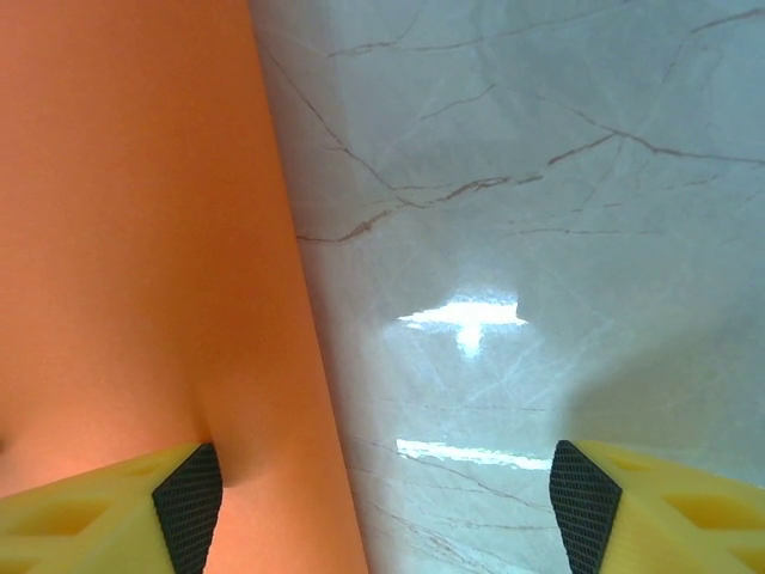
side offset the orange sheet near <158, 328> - Left by 4.1 cm.
